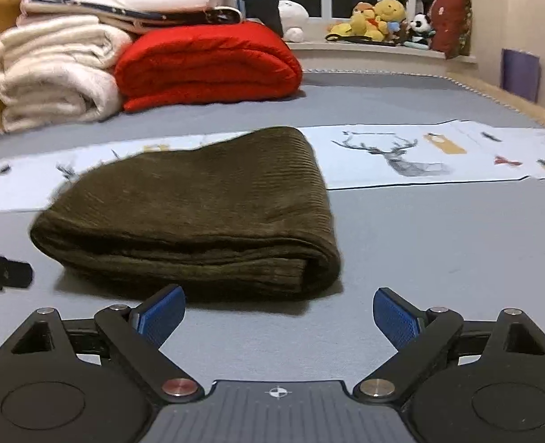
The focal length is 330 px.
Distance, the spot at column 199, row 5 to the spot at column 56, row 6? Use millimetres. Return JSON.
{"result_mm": 547}

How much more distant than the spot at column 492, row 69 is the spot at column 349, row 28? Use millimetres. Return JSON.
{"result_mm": 242}

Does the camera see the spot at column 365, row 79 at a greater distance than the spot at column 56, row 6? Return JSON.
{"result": true}

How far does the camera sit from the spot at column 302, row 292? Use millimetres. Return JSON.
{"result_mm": 305}

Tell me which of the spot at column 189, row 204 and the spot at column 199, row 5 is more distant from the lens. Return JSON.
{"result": "spot at column 199, row 5"}

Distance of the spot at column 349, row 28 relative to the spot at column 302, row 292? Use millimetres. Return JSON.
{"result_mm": 1753}

